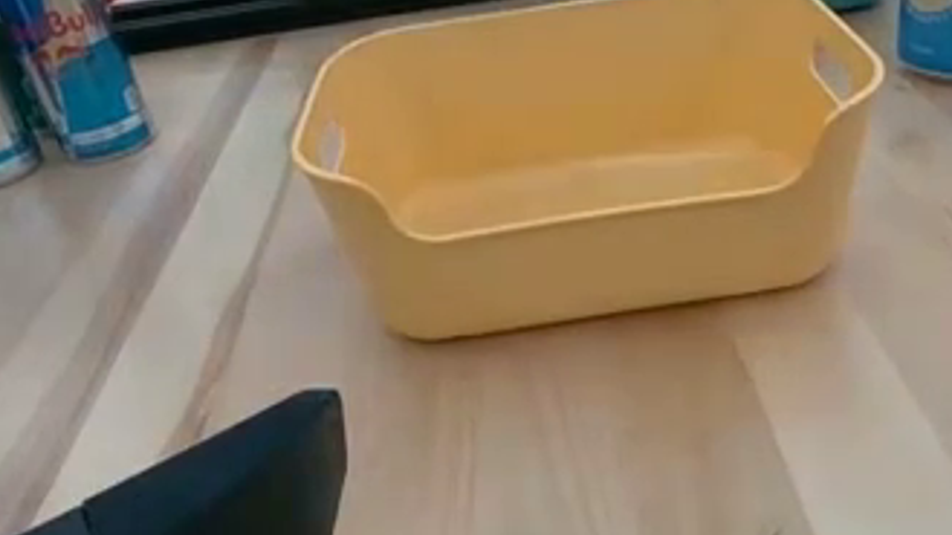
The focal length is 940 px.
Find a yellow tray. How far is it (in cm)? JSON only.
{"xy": [585, 154], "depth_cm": 43.6}
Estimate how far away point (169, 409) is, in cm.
33.5
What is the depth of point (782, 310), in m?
0.34
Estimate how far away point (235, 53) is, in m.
0.66
